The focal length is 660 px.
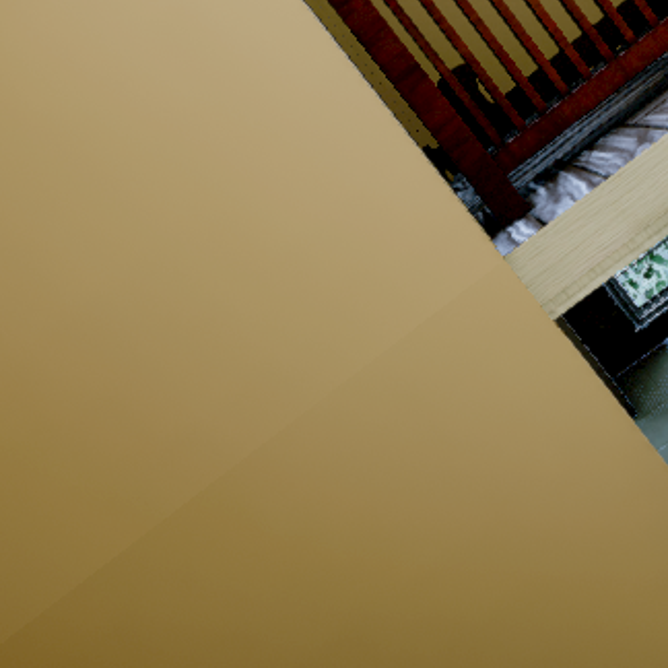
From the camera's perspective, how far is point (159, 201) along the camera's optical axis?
5.17ft

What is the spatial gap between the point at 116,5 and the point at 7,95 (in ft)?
1.07

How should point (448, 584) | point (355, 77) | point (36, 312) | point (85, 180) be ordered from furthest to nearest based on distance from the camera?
point (448, 584) → point (36, 312) → point (85, 180) → point (355, 77)

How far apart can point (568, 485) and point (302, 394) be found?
70cm

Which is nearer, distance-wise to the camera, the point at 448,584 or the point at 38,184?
the point at 38,184

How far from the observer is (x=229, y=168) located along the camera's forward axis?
1.53 meters

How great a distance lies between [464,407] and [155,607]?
0.95 meters

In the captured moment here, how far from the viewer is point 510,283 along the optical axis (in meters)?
1.54

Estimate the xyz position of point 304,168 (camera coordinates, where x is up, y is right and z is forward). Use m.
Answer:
(0.39, -0.07, 1.51)

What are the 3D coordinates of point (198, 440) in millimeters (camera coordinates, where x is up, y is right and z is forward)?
(-240, -316, 1763)

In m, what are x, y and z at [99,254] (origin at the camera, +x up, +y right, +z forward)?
(0.20, -0.54, 1.64)

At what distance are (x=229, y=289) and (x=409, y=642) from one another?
103cm

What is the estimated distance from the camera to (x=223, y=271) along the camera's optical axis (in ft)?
5.29

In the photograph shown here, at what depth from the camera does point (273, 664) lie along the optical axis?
1.95 metres

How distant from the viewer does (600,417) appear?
5.32 feet

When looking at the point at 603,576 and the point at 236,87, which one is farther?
the point at 603,576

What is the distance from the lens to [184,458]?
1.78 m

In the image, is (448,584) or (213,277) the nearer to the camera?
(213,277)

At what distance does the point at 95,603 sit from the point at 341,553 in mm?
641

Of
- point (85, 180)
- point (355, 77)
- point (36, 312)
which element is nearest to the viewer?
point (355, 77)

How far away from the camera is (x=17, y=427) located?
1.81 metres

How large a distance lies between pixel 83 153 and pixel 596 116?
160cm

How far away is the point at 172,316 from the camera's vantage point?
5.47 ft
